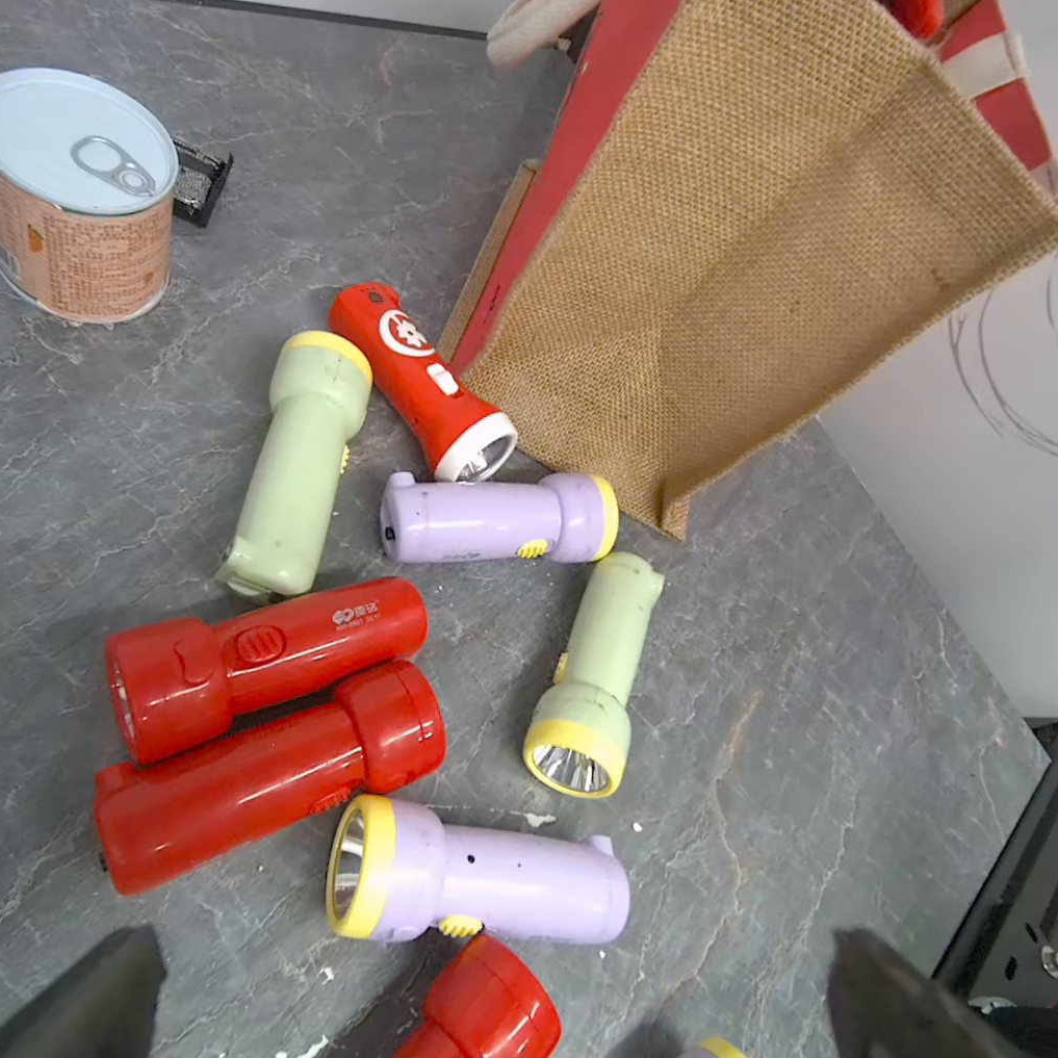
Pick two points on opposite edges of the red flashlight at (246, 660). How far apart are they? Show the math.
True span: about 12.0 cm
Endpoints: (114, 705), (423, 602)
Apparent span = sqrt((423 - 114)^2 + (705 - 602)^2) = 326 px
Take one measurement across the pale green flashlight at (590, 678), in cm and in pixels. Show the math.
True span: about 11.8 cm
Endpoints: (566, 793), (618, 552)
Apparent span = sqrt((618 - 566)^2 + (793 - 552)^2) = 247 px
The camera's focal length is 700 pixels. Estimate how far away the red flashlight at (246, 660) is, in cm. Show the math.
Depth = focal length * true span / apparent span = 700 * 12.0 / 326 = 25.8 cm
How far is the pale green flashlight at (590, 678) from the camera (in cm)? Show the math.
Depth = focal length * true span / apparent span = 700 * 11.8 / 247 = 33.4 cm
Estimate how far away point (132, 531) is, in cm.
29.6
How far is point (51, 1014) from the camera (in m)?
0.075
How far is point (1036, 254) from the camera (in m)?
0.263
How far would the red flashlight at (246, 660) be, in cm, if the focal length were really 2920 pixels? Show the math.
Depth = focal length * true span / apparent span = 2920 * 12.0 / 326 = 107.5 cm
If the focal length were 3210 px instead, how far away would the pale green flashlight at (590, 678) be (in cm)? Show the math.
Depth = focal length * true span / apparent span = 3210 * 11.8 / 247 = 153.4 cm
